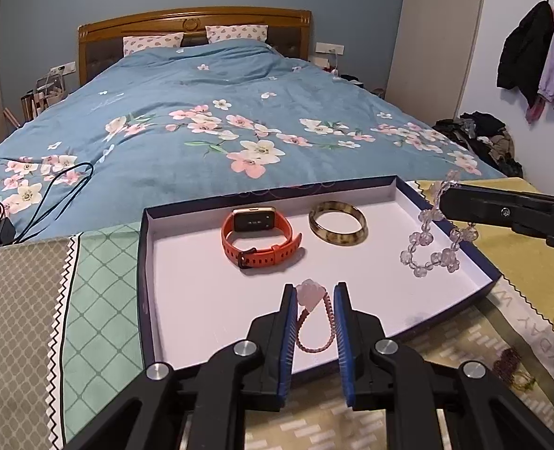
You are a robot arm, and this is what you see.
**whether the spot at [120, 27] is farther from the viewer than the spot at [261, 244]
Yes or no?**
Yes

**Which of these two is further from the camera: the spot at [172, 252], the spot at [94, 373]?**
The spot at [172, 252] is deeper.

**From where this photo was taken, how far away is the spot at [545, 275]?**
Its depth is about 0.241 m.

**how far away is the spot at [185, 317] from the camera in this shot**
Somewhere near 0.207 m.

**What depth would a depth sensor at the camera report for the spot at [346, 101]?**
It's roughly 1.075 m from the lens.

